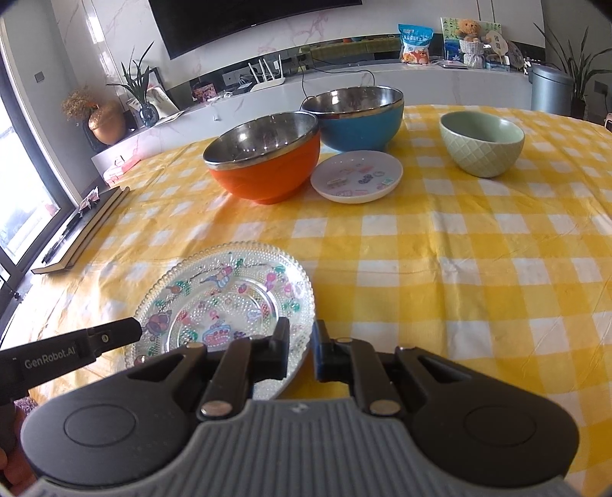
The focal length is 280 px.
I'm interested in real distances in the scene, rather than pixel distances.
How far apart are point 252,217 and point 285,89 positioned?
132.4 centimetres

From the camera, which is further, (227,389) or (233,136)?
(233,136)

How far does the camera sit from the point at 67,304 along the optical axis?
0.909 ft

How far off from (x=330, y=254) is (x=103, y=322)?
23.5cm

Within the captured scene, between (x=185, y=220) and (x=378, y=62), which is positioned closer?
(x=185, y=220)

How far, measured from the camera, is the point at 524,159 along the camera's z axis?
0.852 feet

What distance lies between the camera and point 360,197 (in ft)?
0.827

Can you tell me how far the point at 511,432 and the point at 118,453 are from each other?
0.258 feet

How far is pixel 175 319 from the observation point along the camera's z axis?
206mm

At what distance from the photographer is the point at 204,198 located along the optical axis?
0.352 m

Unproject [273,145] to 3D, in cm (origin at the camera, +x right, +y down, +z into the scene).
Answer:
(-3.2, -12.9, 31.0)

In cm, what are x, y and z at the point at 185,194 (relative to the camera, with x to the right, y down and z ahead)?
(-16.6, -9.2, 38.1)

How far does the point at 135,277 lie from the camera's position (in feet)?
0.898

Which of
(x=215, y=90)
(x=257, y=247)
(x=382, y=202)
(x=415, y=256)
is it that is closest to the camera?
(x=415, y=256)

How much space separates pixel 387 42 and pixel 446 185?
5.083ft

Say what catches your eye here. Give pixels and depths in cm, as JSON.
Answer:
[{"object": "green bowl", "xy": [482, 143], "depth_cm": 20.7}, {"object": "small white saucer", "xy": [357, 176], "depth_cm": 29.5}, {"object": "orange bowl", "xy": [267, 168], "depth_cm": 24.4}, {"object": "snack bag", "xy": [414, 44], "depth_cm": 114.3}]

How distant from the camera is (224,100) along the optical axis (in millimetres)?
1410

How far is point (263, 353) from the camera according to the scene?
0.297 ft
